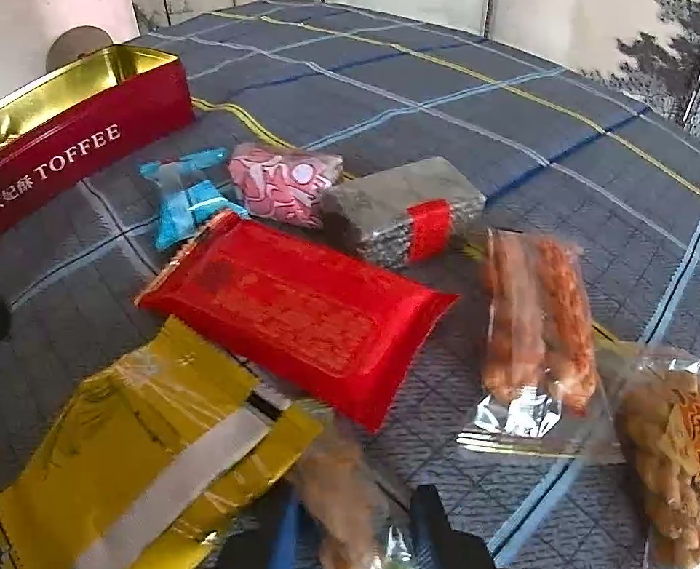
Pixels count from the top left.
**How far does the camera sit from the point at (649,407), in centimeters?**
12 cm.

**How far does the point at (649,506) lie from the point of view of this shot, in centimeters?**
11 cm.

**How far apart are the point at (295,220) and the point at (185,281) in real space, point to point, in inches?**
2 in.

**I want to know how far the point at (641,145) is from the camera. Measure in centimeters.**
30 cm.

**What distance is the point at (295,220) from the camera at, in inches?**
8 in.

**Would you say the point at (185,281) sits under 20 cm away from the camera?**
Yes.

